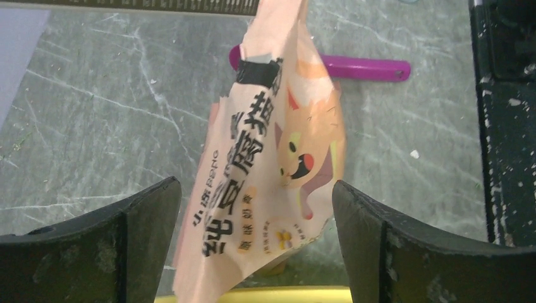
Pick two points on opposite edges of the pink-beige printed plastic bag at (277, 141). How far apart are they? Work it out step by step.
Actual size ≈ 21.7 cm
Opposite edges: (242, 280), (306, 28)
Size in the image = √((306 - 242)² + (280 - 28)²) = 260 px
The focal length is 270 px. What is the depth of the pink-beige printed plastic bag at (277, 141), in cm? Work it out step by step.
Distance from the camera = focal length · actual size / size in the image = 270 · 21.7 / 260 = 22.5 cm
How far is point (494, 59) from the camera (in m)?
0.34
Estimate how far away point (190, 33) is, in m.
0.44
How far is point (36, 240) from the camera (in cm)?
6.9
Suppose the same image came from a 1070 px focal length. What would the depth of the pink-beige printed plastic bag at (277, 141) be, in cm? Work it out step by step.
Distance from the camera = focal length · actual size / size in the image = 1070 · 21.7 / 260 = 89.3 cm
